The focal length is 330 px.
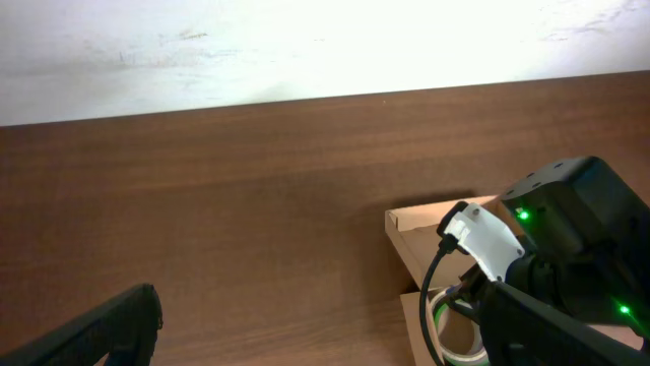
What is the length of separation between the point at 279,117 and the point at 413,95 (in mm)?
270

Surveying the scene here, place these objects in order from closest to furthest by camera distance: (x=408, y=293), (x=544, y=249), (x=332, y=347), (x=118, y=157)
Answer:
(x=544, y=249) → (x=332, y=347) → (x=408, y=293) → (x=118, y=157)

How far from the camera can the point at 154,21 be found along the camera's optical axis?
16.90 inches

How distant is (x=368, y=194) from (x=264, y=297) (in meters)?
0.238

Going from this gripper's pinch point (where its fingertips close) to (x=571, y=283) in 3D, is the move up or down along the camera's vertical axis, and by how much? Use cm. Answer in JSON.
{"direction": "down", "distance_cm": 4.1}

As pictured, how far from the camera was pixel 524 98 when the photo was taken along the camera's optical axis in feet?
2.211

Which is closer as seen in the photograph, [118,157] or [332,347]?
[332,347]

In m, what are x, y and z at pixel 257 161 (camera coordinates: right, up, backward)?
(-0.122, 0.039, -0.581)

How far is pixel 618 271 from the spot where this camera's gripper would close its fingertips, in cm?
22.5

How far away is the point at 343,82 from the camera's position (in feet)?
1.992

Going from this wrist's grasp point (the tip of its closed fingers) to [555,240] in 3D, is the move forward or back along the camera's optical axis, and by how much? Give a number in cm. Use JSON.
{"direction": "forward", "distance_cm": 14.1}

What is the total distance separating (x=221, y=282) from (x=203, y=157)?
21.7cm

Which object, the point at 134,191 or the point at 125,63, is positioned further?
the point at 134,191

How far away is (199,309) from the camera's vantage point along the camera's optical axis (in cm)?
48.7

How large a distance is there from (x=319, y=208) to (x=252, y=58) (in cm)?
26.4

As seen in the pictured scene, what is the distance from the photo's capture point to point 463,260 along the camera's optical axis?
0.470 m

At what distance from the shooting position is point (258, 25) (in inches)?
18.13

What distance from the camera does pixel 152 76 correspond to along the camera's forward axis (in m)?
0.519

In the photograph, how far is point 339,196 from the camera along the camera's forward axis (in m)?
0.567

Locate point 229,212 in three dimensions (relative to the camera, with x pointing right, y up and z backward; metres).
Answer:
(-0.161, -0.048, -0.544)

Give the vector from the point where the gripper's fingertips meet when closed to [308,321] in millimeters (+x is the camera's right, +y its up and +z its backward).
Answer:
(-27, -173, -397)

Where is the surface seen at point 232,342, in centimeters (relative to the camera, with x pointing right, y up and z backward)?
(-13.7, -22.9, -47.5)

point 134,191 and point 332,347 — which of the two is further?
point 134,191

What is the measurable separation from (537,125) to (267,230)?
22.14 inches

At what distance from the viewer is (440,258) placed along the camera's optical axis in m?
0.341

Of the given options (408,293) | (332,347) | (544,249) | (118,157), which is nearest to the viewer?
(544,249)

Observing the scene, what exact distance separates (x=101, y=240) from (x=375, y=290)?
1.435ft
